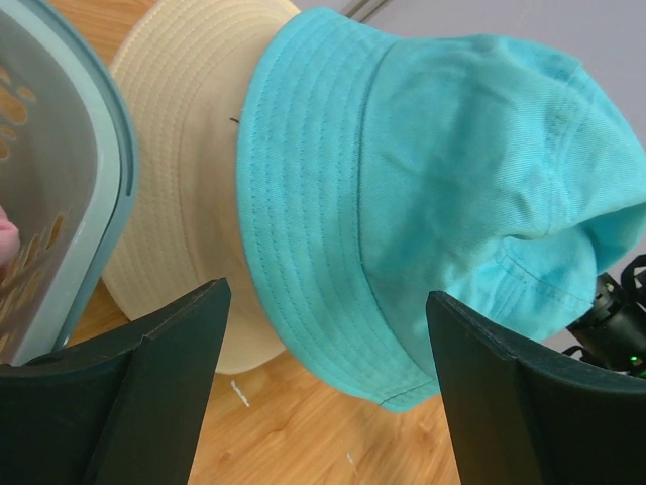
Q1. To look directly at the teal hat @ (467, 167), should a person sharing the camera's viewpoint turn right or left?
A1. Right.

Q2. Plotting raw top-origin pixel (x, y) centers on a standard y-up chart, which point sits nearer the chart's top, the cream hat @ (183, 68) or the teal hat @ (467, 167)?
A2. The teal hat.

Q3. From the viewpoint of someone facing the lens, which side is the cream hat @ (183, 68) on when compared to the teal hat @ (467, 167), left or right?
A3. Right.

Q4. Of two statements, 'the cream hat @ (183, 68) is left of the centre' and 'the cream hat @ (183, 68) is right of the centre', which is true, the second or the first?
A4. The first.

